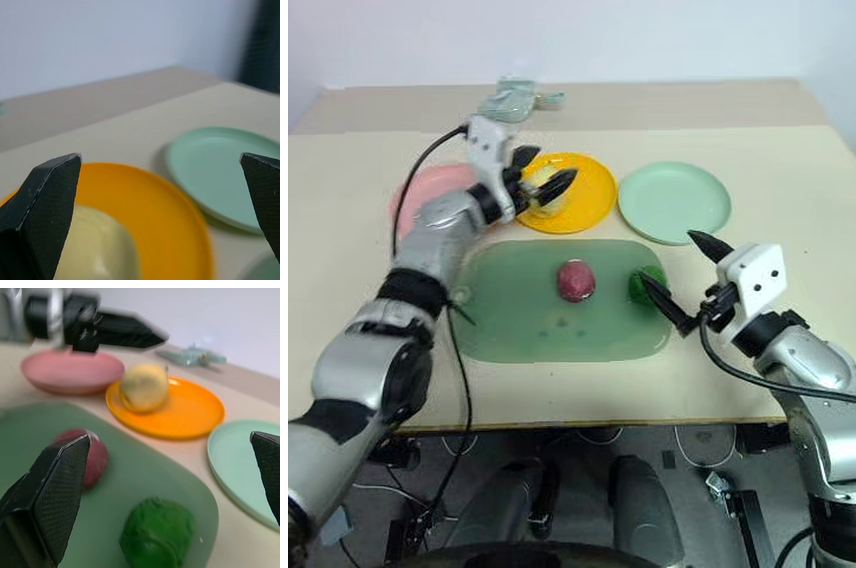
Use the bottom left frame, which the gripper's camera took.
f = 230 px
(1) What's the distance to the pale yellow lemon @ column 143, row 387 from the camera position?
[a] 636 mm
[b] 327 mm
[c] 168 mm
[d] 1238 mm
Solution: [b] 327 mm
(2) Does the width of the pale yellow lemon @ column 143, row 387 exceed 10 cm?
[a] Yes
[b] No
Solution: [b] No
